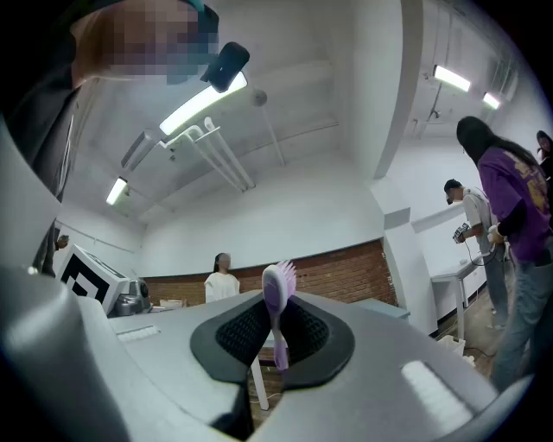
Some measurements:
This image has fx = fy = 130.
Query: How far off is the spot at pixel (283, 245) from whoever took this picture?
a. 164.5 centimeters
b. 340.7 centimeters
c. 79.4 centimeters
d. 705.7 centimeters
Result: a
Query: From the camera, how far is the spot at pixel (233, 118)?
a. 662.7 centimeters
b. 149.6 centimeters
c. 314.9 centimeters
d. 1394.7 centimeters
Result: b
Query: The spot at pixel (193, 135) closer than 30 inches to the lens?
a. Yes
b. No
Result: b
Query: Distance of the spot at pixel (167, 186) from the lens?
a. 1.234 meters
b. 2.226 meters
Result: b
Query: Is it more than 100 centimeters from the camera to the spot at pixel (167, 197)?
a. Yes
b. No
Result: a
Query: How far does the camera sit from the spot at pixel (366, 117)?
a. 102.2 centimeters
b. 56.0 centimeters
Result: a
